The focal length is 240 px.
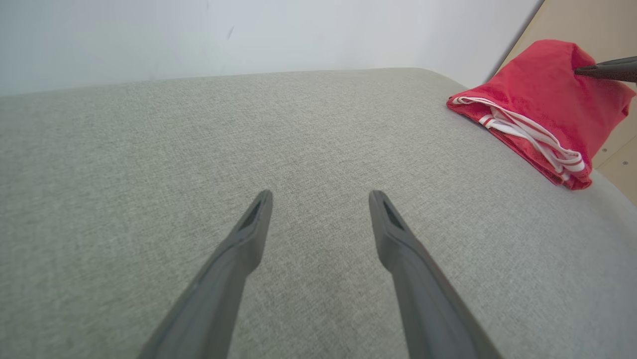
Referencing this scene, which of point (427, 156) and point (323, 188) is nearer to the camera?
point (323, 188)

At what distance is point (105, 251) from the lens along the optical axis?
0.314 ft

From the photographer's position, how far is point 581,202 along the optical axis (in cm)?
24.4

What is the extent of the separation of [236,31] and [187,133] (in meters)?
0.291

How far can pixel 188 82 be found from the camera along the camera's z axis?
0.786 ft

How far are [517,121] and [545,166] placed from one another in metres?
0.061

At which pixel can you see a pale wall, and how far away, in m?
(248, 34), 0.391 m

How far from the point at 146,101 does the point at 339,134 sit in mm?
157

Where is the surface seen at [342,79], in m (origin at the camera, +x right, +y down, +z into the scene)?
(0.036, -0.127, 0.335)

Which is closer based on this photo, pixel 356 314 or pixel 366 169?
pixel 356 314

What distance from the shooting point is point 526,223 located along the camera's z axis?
185 mm

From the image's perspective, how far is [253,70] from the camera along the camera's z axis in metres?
0.434

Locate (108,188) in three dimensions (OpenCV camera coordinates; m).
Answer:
(-0.103, 0.009, 0.118)

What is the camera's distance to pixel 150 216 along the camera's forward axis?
11.2cm

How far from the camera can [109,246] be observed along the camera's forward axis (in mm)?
97

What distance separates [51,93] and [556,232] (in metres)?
0.418

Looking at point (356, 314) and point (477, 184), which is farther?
point (477, 184)

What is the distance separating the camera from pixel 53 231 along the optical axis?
0.096 m

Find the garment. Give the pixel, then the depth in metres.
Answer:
[539, 104], 0.284 metres
